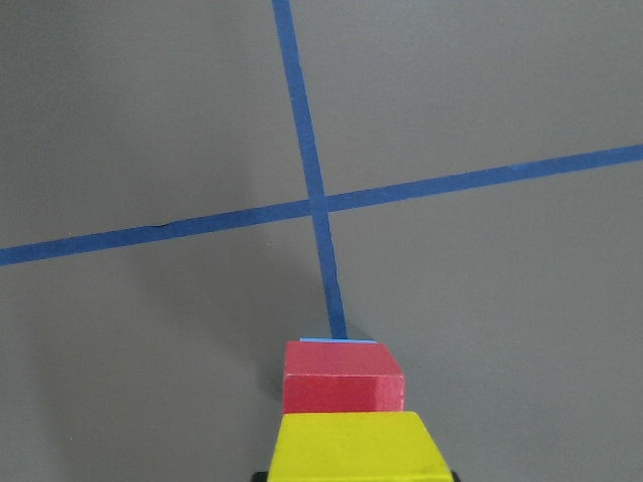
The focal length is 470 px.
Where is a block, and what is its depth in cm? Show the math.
Location: (329, 377)
Edge pixels: (283, 377), (403, 377)
Span in pixels = 403 − 283 = 120 px
Actual span ≈ 5.2 cm
Depth = focal length × actual span ÷ span in pixels = 470 × 5.2 ÷ 120 = 20.4 cm
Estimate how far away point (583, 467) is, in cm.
30.7
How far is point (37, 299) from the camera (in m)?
0.279
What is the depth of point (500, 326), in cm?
29.7
